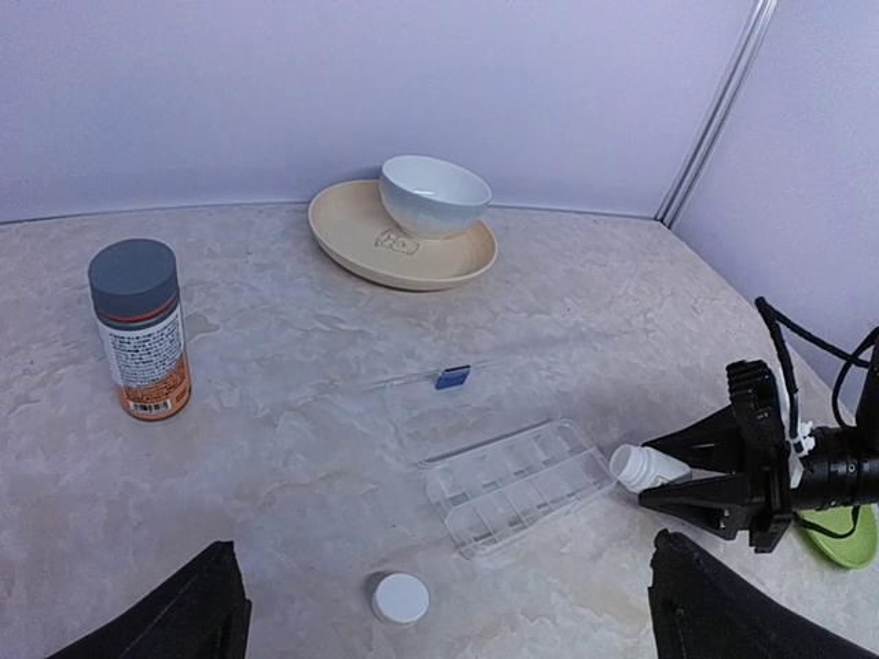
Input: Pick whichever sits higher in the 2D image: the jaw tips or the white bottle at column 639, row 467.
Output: the white bottle at column 639, row 467
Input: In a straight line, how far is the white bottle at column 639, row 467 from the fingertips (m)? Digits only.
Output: 0.245
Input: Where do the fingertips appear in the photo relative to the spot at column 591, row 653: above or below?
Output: above
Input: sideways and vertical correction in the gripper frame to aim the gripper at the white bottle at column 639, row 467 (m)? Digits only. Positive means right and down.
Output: 0.132, 0.126
